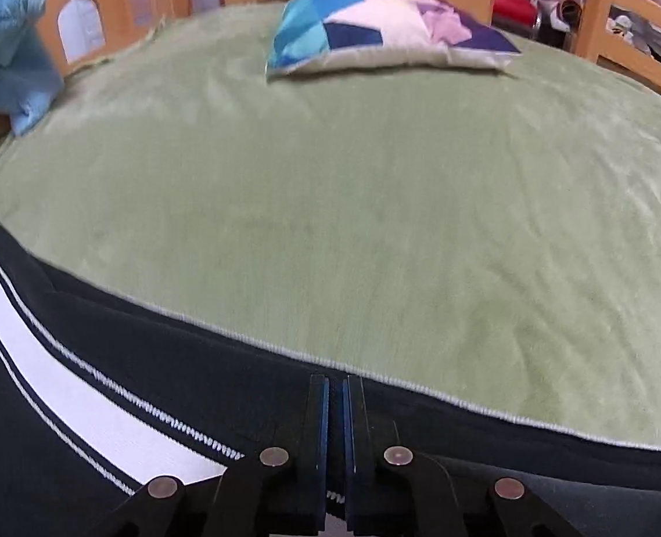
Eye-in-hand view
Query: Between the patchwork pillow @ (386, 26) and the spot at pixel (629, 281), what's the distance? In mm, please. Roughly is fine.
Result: ~403 mm
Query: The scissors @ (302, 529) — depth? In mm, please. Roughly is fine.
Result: I can't spot any scissors.
